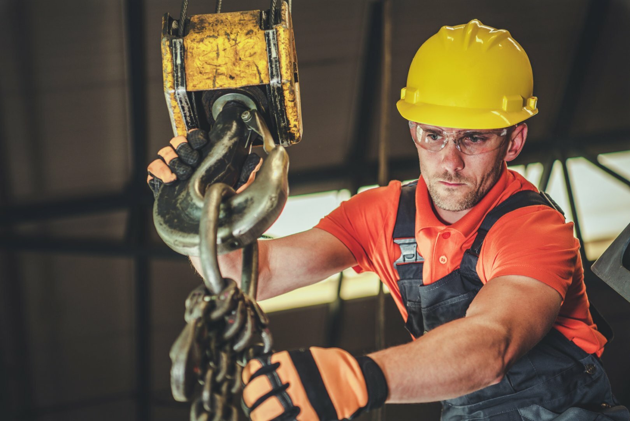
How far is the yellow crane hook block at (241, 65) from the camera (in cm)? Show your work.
Edge pixels: (276, 0), (277, 144)
Actual span ≈ 20.2 cm
Apparent span = sqrt((277 - 276)^2 + (144 - 0)^2) = 144 px
Focal length ≈ 1560 px
Depth = focal length * actual span / apparent span = 1560 * 20.2 / 144 = 218.8 cm
